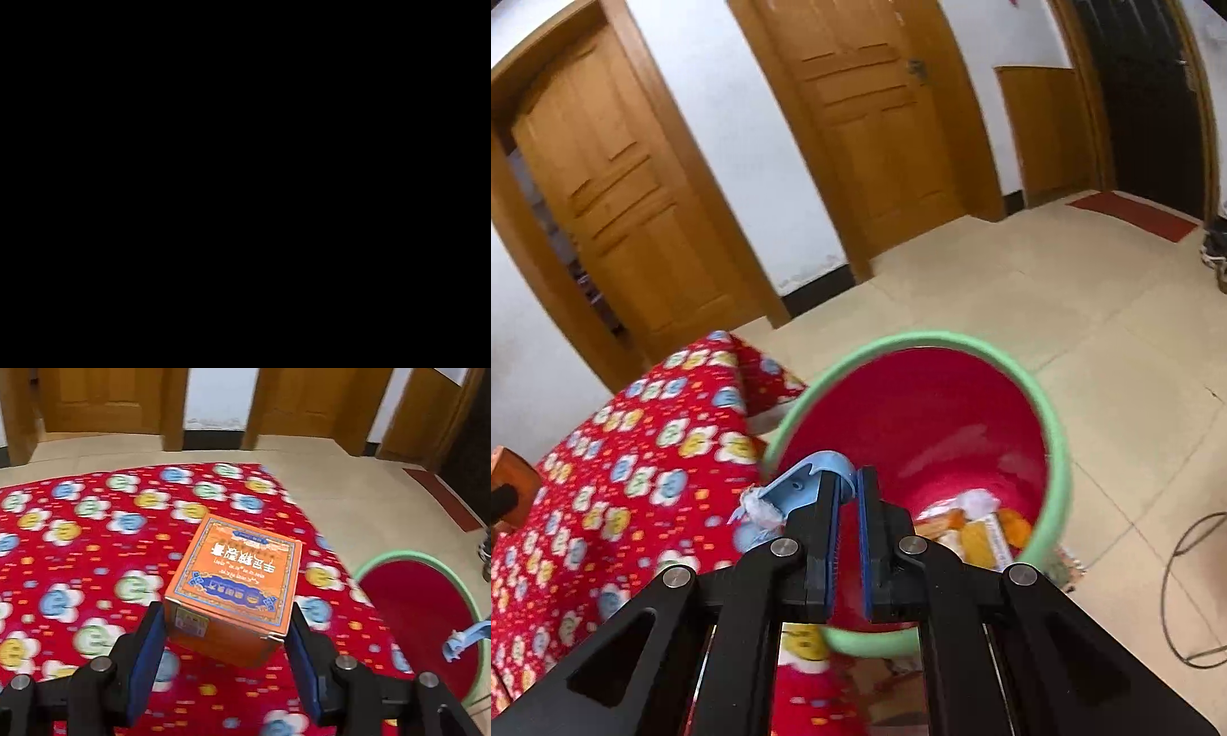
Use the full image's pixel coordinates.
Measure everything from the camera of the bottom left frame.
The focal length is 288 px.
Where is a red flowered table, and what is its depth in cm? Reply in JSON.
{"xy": [44, 600], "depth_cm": 20.8}
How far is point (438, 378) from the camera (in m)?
1.500
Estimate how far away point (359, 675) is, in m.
0.066
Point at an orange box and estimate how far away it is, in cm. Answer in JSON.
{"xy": [238, 588], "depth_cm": 10.1}
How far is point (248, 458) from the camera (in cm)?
157.9
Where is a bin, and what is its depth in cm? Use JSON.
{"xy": [414, 607], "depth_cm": 39.1}
